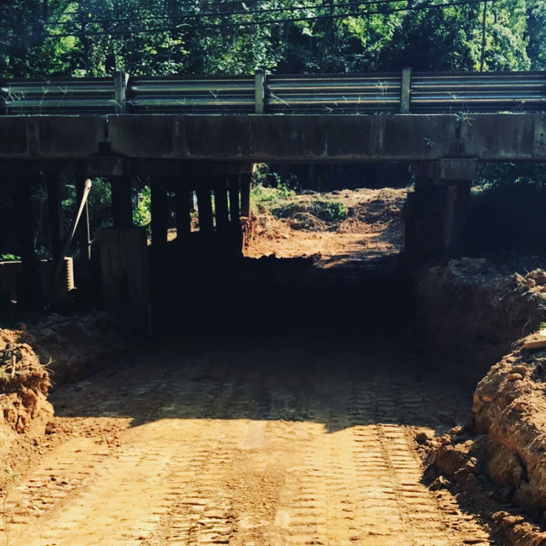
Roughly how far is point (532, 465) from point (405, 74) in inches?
320

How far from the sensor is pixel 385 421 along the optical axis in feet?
31.7

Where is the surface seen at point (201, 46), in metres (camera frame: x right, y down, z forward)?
(-2.41, -7.63, 25.03)

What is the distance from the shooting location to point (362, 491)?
24.1 feet

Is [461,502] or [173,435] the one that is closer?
[461,502]

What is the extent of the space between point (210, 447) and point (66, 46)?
60.3 feet

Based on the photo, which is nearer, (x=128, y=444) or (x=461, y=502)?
(x=461, y=502)

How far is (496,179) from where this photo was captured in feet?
68.8

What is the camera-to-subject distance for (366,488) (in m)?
7.42

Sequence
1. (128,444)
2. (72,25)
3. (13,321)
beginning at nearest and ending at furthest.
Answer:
(128,444)
(13,321)
(72,25)

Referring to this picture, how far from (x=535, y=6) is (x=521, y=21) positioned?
462 centimetres

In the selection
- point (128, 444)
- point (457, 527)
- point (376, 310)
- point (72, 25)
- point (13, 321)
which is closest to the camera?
point (457, 527)

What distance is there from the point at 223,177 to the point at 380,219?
1171 cm

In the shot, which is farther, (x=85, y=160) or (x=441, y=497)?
(x=85, y=160)

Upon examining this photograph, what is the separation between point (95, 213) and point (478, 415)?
20.3m

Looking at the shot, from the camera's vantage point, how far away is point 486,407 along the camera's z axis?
7898 mm

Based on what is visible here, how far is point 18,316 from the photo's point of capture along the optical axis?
1245 cm

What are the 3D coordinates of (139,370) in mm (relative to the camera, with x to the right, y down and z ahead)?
(-2188, 1591, 12148)

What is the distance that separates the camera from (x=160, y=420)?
31.8ft

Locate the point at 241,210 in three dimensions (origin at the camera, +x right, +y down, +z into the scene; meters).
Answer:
(-1.21, -2.39, 28.27)

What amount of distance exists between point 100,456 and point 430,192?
12.0 meters

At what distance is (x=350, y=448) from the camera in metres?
8.64

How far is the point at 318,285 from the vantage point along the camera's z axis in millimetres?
19922
